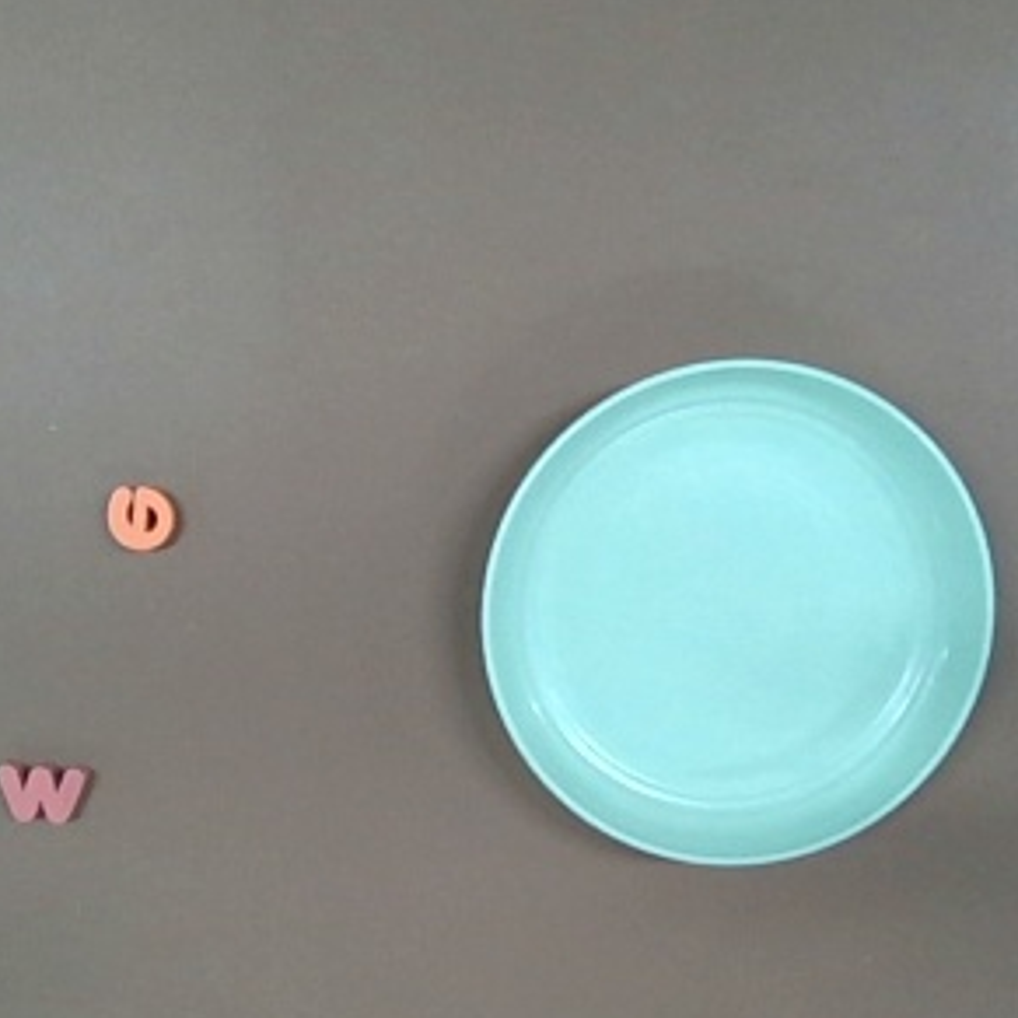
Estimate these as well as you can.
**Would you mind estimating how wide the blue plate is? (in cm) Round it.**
20cm

